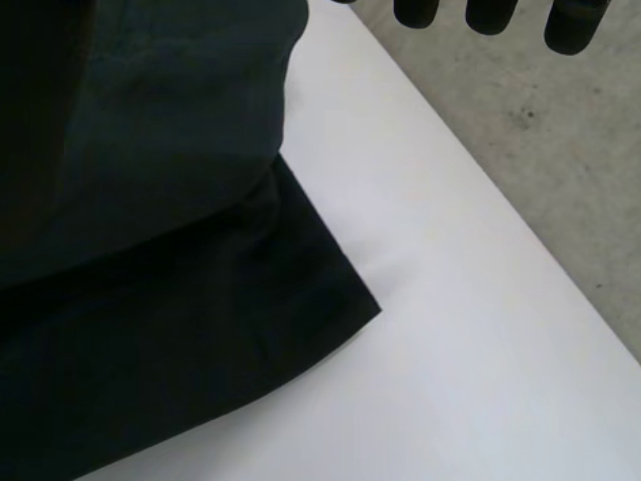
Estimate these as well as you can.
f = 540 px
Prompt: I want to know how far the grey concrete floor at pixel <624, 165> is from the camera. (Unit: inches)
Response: It's about 20.8 in away.

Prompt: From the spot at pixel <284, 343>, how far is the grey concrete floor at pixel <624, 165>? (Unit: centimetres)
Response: Estimated: 43.8 cm.

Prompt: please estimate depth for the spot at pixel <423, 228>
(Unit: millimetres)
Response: Around 420 mm.

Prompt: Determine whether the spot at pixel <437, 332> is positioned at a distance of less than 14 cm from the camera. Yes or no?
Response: no

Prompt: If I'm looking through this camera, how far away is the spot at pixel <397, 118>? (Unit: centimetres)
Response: 52.7 cm or so.

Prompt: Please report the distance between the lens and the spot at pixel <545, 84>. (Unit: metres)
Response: Maybe 0.552 m.

